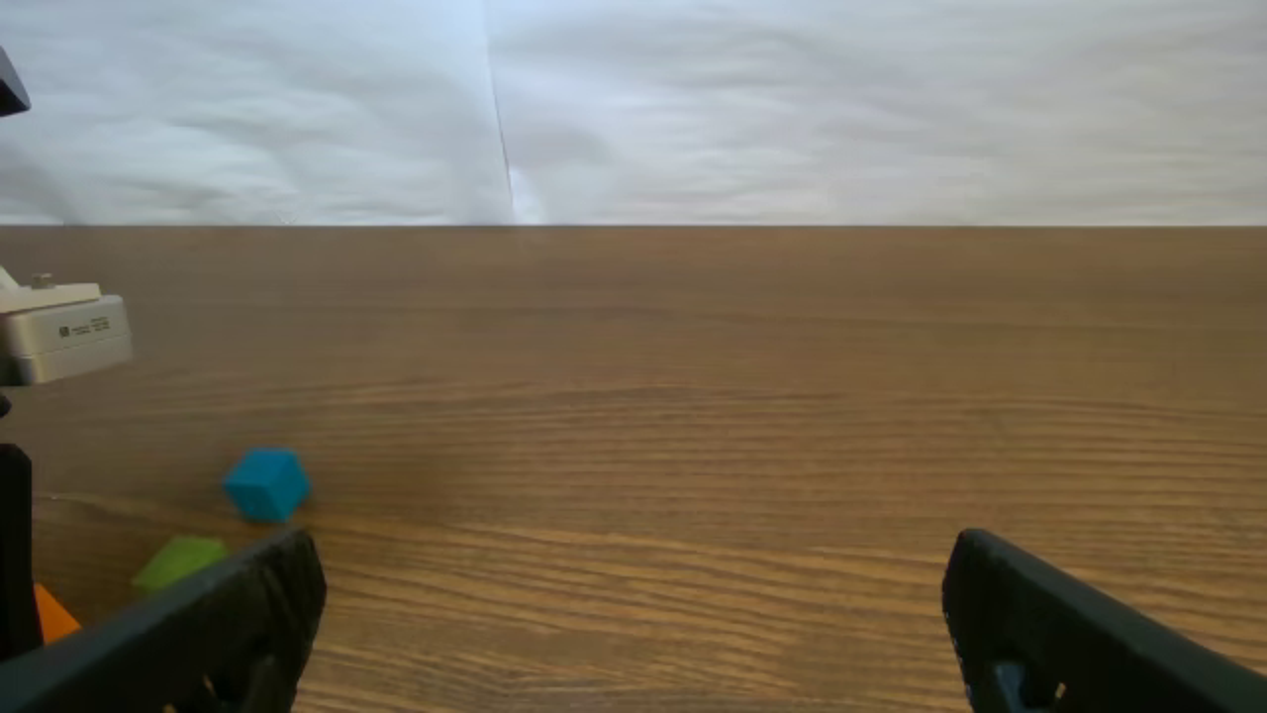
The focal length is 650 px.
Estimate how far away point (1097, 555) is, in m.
0.292
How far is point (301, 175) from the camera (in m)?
0.664
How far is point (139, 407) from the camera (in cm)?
43.8
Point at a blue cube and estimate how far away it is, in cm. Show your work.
Position in the image: (266, 484)
Edges: (242, 514), (296, 453)
Size in pixels = sqrt((296 - 242)^2 + (514 - 453)^2) = 81 px
Actual size ≈ 4.1 cm
Depth = focal length * actual size / size in pixels = 650 * 4.1 / 81 = 32.9 cm
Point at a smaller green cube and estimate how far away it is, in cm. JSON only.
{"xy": [191, 553], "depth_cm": 28.9}
